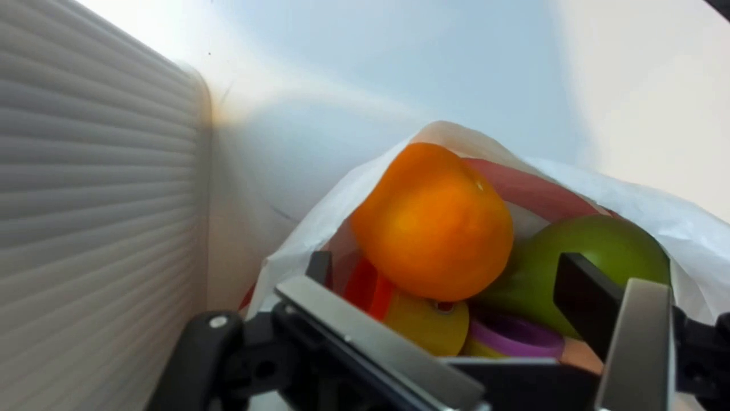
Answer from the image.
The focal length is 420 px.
1. Sweeping the green fruit at x=617, y=246 away from the orange at x=432, y=220 means moving it which way in the image, left or right?
a. left
b. right
b.
2. If the green fruit at x=617, y=246 were slid straight toward the orange at x=432, y=220, would it move left or right across the image?
a. left
b. right
a.
